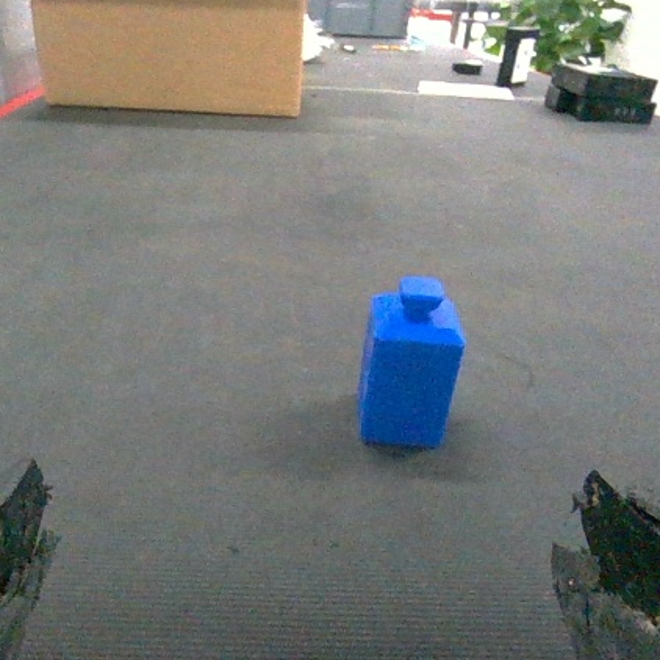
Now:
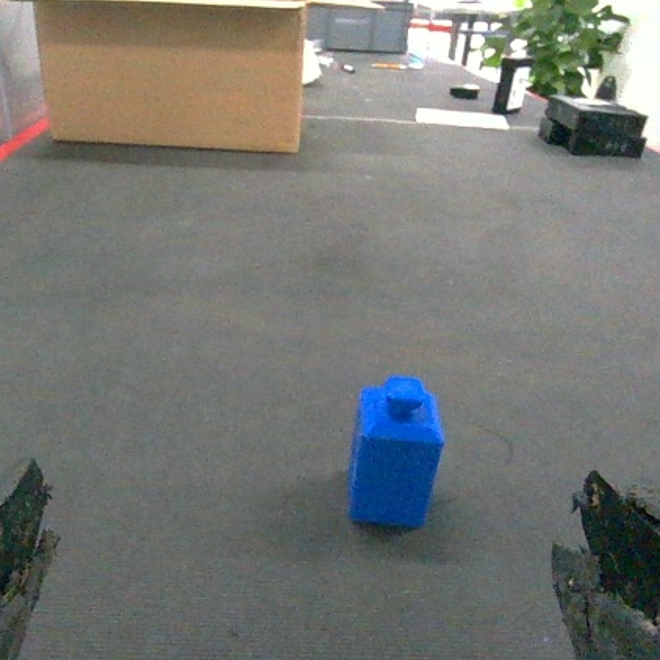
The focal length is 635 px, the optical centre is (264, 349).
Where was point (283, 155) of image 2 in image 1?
[284, 119]
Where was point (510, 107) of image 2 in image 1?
[515, 80]
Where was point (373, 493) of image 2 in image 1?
[385, 407]
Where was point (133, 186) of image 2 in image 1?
[129, 144]
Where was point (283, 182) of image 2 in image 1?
[284, 141]
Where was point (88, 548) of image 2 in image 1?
[74, 465]
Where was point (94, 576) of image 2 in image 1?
[80, 492]
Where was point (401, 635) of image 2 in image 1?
[419, 551]
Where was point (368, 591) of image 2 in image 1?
[381, 508]
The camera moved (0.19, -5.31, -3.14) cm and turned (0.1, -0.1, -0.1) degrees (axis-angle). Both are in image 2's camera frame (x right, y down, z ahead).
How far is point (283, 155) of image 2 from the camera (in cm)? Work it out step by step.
Match in image 1: (284, 119)
Lens distortion: small
Corrected for the turn = (284, 119) rotated by (-0.1, 0.1, 0.1) degrees = (285, 120)
Disparity in y = 120 - 155 = -35 px
Pixels from centre = 120 - 349 = -229 px
Depth = (focal length · move down - pixels from centre · move ahead) / disparity = (635 · (-5.31) - (-229) · (-3.14)) / (-35) = (-3371.85 - 719.06) / (-35) = -4090.91 / (-35) = 116.9 cm
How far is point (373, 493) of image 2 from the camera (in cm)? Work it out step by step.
Match in image 1: (385, 407)
Lens distortion: small
Corrected for the turn = (385, 407) rotated by (-0.1, 0.1, 0.1) degrees = (386, 408)
Disparity in y = 408 - 493 = -85 px
Pixels from centre = 408 - 349 = 59 px
Depth = (focal length · move down - pixels from centre · move ahead) / disparity = (635 · (-5.31) - 59 · (-3.14)) / (-85) = (-3371.85 - (-185.26)) / (-85) = -3186.59 / (-85) = 37.5 cm
